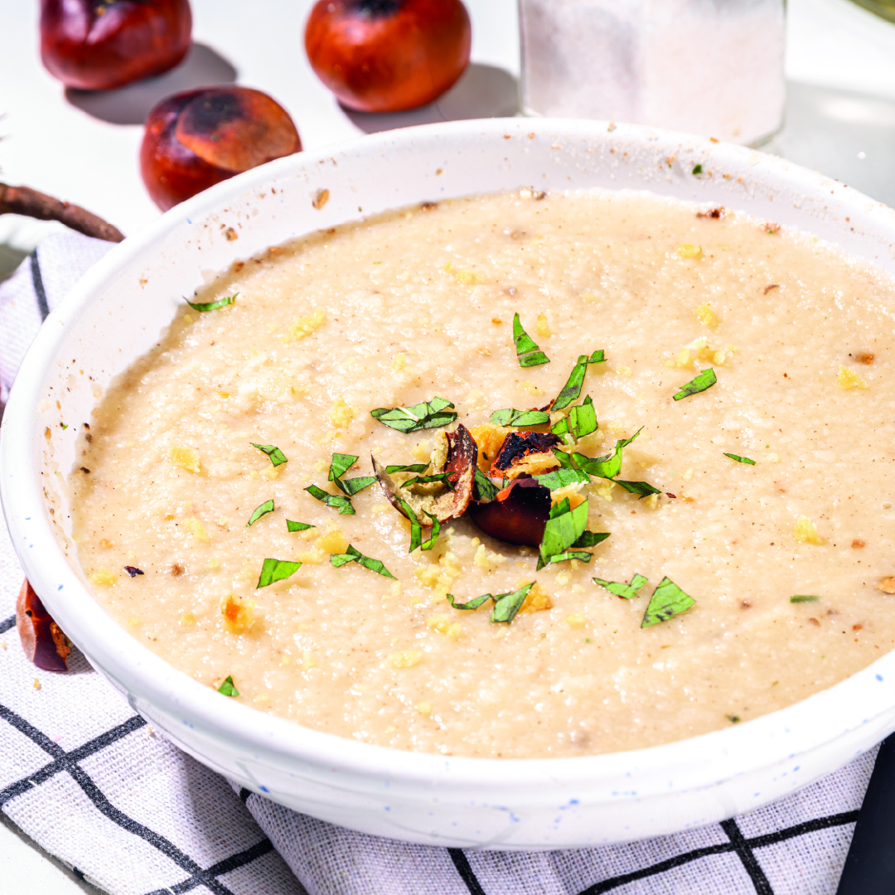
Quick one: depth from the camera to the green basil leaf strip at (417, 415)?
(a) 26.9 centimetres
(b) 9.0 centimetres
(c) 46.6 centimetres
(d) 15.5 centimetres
(a) 26.9 centimetres
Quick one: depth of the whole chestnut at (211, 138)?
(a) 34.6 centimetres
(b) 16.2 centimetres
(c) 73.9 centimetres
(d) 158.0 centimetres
(a) 34.6 centimetres
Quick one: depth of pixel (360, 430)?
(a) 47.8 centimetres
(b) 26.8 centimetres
(b) 26.8 centimetres
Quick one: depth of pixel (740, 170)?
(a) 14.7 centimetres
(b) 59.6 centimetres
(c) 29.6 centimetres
(c) 29.6 centimetres
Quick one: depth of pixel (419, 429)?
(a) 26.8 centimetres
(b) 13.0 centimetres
(a) 26.8 centimetres
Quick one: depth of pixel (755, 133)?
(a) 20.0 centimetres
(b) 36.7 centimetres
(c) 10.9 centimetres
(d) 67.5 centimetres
(b) 36.7 centimetres
